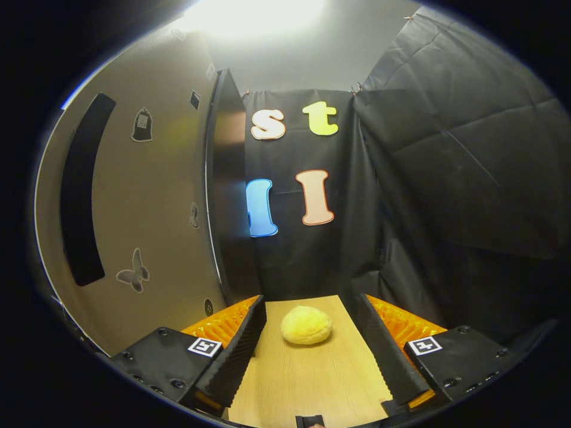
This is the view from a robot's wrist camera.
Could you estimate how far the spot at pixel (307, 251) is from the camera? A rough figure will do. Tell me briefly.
Depth: 896 mm.
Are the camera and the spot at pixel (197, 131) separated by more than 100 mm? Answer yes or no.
yes
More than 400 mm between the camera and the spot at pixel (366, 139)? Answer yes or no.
yes
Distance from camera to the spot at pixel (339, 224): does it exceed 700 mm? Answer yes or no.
yes
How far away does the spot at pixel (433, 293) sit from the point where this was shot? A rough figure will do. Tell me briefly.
I'd say 488 mm.
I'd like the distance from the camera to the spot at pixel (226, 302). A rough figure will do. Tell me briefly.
That's 370 mm.
